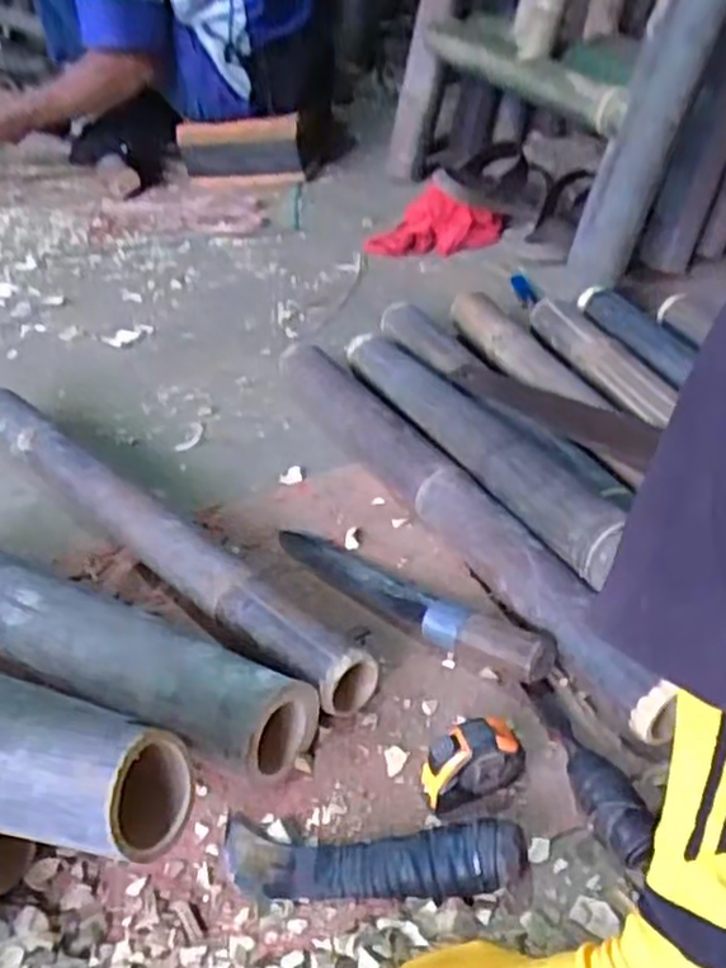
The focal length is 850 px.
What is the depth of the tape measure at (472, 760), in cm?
59.2
